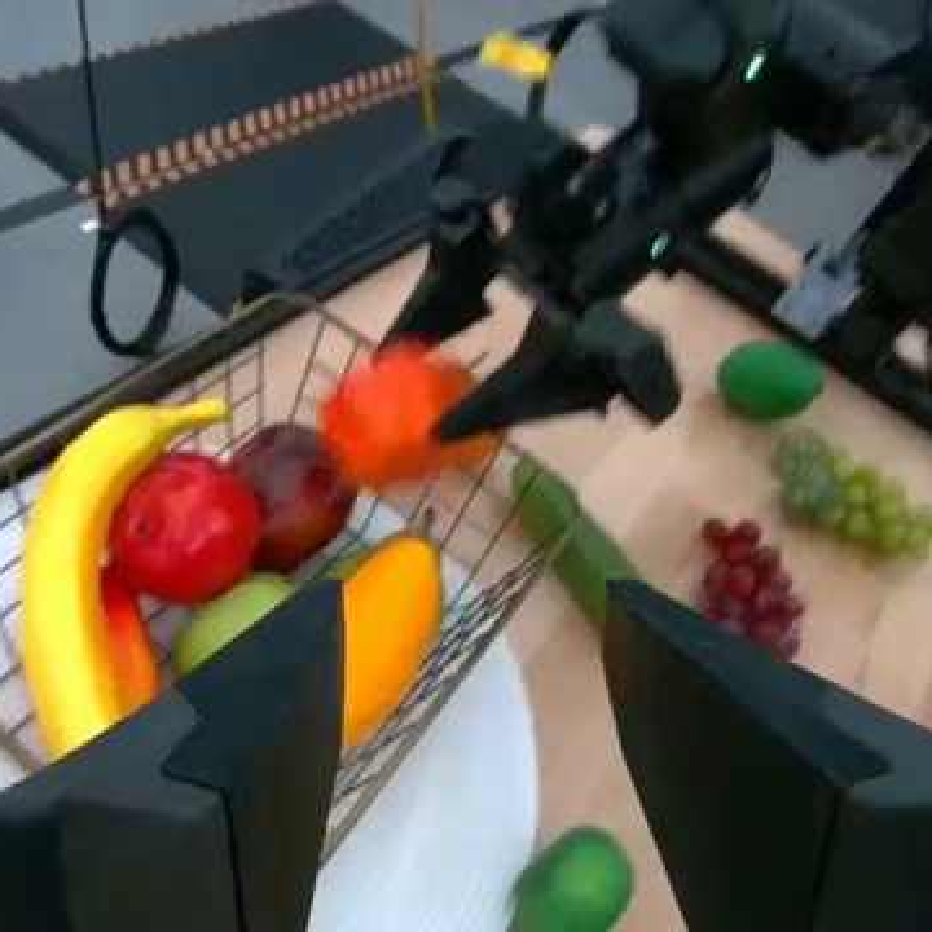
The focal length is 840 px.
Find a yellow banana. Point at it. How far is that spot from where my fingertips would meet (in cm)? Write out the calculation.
Where the fingertips would meet: pixel (483, 620), depth ~ 11.0 cm
Yellow banana: pixel (125, 438), depth ~ 38.8 cm
Ahead = object depth - fingertip depth = 38.8 - 11.0 = 27.8 cm
Right of the fingertips ~ -14.0 cm
Down from the fingertips ~ -3.5 cm
Straight-line distance = sqrt(ahead**2 + right**2 + down**2) = sqrt(27.8**2 + (-14.0)**2 + (-3.5)**2) = 31.3 cm
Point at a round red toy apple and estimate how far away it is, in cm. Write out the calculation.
Position in the image: (187, 513)
Opposite edges: (162, 598), (209, 458)
Span in the image = sqrt((209 - 162)**2 + (598 - 458)**2) = 148 px
Real span ~ 7.4 cm
Distance = focal length * real span / span in the image = 840 * 7.4 / 148 = 42.0 cm
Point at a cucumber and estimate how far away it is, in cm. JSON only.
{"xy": [591, 560], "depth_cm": 55.0}
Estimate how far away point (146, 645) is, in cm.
40.6
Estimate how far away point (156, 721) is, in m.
0.067
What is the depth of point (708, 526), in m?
0.625
